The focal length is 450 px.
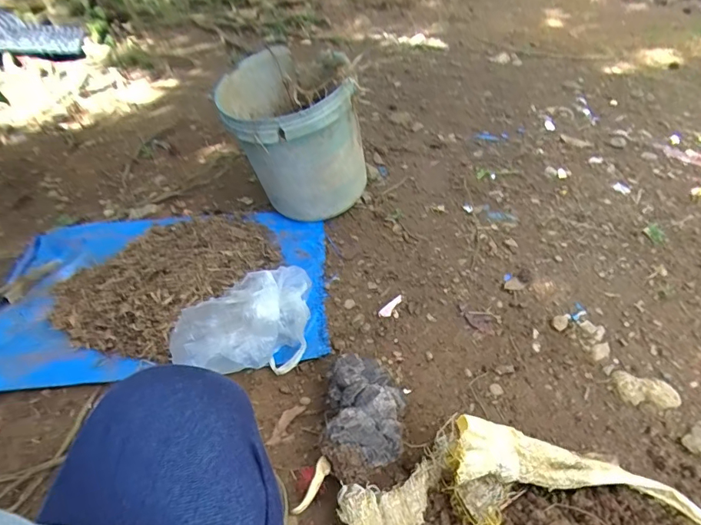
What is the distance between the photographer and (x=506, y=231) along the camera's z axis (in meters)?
1.079

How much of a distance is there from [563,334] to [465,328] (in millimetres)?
177

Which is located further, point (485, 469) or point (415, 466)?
point (415, 466)

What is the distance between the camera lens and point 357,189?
43.48 inches

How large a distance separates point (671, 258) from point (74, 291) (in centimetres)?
129.1

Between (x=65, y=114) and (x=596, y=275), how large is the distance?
251.3 cm

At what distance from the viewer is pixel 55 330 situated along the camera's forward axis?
0.916 meters

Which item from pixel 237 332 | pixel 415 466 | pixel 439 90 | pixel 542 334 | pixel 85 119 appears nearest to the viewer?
pixel 415 466

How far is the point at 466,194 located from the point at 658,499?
2.568ft

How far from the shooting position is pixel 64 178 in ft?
5.313

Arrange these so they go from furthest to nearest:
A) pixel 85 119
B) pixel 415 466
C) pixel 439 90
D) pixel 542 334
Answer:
pixel 85 119
pixel 439 90
pixel 542 334
pixel 415 466

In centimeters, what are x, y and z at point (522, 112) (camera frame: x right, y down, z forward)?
(58.4, -51.1, 153.9)

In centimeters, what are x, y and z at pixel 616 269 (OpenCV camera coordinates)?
(56.3, 1.5, 96.1)

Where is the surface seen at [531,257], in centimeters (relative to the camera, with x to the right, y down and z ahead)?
(40.4, -1.1, 101.1)

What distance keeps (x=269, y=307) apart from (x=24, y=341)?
0.527 m

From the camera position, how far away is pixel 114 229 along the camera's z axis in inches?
45.49

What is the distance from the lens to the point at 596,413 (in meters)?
0.728

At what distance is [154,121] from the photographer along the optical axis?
7.064ft

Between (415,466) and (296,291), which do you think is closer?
(415,466)

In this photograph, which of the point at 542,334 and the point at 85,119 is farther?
the point at 85,119

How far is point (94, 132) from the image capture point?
6.622 ft

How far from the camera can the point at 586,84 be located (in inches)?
68.85

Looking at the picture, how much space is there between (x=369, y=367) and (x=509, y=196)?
66.1cm
